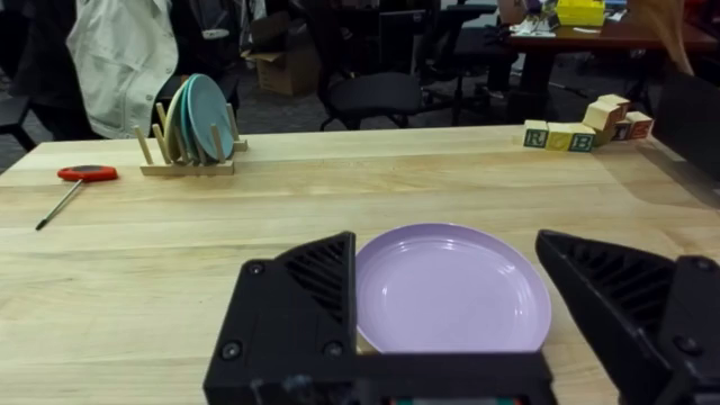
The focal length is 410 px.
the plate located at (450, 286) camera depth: 38.6 centimeters.
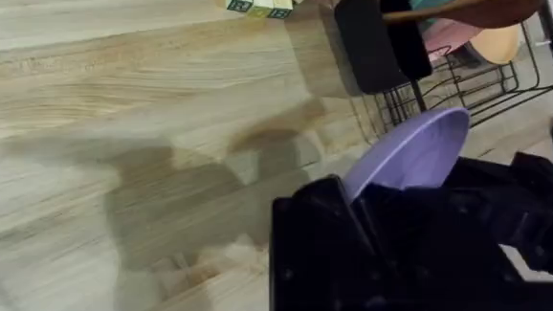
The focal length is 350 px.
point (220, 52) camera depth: 47.5 centimeters.
